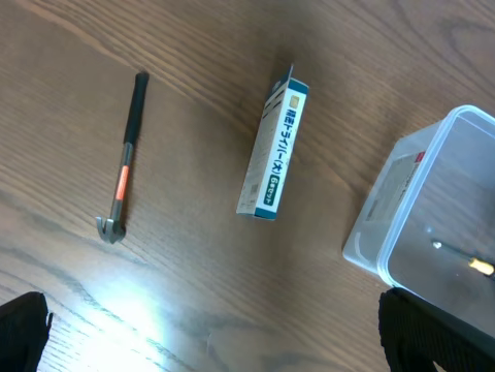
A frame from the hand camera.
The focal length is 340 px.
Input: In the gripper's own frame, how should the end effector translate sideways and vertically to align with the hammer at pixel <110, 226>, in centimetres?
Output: The sideways and vertical offset from the gripper's axis to the hammer at pixel <110, 226> is 9.6 cm left and 9.7 cm down.
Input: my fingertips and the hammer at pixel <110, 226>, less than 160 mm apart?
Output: nope
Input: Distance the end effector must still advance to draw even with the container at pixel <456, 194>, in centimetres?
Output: 29.1 cm forward.
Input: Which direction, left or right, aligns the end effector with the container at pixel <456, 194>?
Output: I'd say right.
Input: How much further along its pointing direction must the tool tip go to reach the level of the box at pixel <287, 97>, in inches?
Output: 9.7 in or so.
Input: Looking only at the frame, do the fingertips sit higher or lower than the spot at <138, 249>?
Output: In the frame, the fingertips appear lower than the spot at <138, 249>.
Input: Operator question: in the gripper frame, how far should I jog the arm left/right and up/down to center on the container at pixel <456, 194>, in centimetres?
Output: It's 29.6 cm right and 11.6 cm down in the gripper's frame.
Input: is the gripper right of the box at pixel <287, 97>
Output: nope
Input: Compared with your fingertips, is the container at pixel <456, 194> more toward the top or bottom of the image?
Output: The container at pixel <456, 194> is nearer the top of the image than the fingertips.
